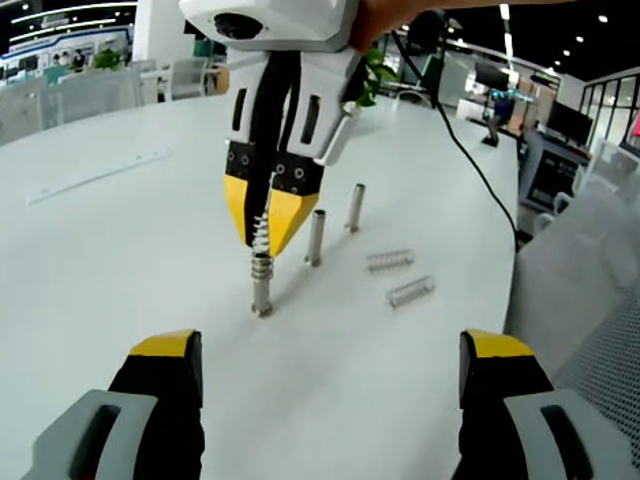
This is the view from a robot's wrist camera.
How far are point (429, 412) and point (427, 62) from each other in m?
~2.095 m
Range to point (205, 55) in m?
~3.127 m
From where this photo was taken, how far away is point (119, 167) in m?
~0.409 m
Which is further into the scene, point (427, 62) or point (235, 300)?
Point (427, 62)
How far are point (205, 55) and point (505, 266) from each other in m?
~4.199 m
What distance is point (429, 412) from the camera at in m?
~0.167 m
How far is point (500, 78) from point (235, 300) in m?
~4.390 m
